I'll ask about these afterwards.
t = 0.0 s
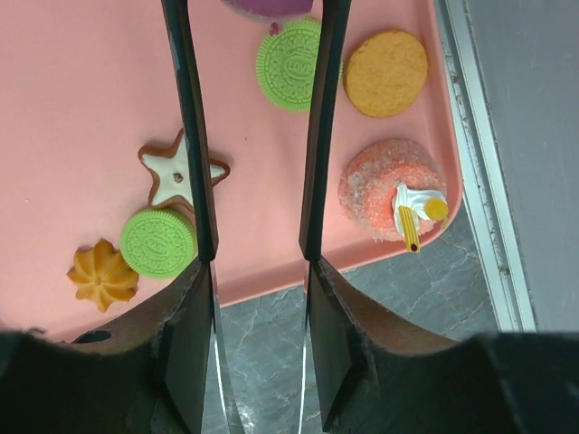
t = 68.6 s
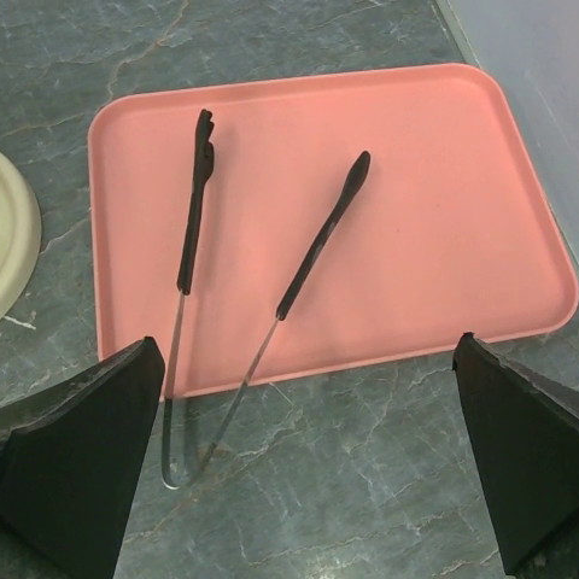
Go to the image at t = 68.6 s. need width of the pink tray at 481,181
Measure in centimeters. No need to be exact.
Width-wise, the pink tray at 481,181 comes in at 31 cm.

